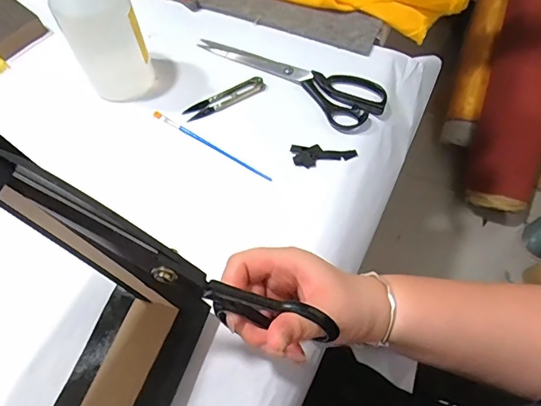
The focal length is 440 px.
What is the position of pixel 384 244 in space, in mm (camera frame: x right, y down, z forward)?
(325, 118, 1262)

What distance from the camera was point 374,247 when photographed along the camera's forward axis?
1254mm

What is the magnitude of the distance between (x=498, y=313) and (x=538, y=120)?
1016 mm

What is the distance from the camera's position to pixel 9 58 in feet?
1.836

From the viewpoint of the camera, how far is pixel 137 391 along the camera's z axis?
0.357 metres

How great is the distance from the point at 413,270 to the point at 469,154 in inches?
14.02

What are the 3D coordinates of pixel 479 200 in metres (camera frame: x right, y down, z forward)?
(0.543, -0.008, 1.149)

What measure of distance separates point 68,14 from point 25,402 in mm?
359

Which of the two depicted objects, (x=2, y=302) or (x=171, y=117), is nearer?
(x=2, y=302)

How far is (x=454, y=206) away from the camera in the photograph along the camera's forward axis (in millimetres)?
1248

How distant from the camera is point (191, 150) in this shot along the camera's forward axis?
0.504m

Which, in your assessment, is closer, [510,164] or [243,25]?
[243,25]

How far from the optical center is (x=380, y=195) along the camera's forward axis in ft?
1.638

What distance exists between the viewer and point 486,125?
3.986ft

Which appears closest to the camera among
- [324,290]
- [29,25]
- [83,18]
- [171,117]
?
[324,290]

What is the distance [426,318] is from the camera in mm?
355

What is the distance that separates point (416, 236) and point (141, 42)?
982 mm

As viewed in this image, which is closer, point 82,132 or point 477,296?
point 477,296

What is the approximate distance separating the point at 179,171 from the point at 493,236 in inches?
39.28

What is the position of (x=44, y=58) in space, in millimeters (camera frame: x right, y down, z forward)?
(-283, -181, 554)

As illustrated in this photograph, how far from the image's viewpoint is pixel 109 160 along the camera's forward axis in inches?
20.44

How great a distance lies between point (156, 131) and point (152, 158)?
32 mm

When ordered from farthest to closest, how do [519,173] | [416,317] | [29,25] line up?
[519,173] > [29,25] > [416,317]
